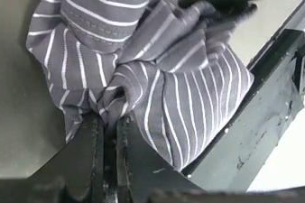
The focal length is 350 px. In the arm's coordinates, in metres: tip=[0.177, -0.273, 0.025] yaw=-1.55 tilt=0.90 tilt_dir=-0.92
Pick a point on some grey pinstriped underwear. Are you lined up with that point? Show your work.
Grey pinstriped underwear: at (123, 55)
Going straight down, the gripper lands at: (87, 106)
Gap right in the image ≈ -0.003 m
Gap up in the image ≈ 0.032 m
Image right, in the arm's axes = (cos(yaw), sin(yaw)) = (cos(-1.55), sin(-1.55)) = (0.021, -1.000)
Image up, in the arm's axes = (-sin(yaw), cos(yaw)) = (1.000, 0.021)
Move = gap right × image right + gap up × image up = -0.003 × (0.021, -1.000) + 0.032 × (1.000, 0.021) = (0.032, 0.004) m
Target = tip + move = (0.177, -0.273) + (0.032, 0.004) = (0.209, -0.269) m
Distance to move = √(0.032² + 0.004²) = 0.032 m
Lined up (within 0.02 m)? 0.032 ≥ 0.02, so no
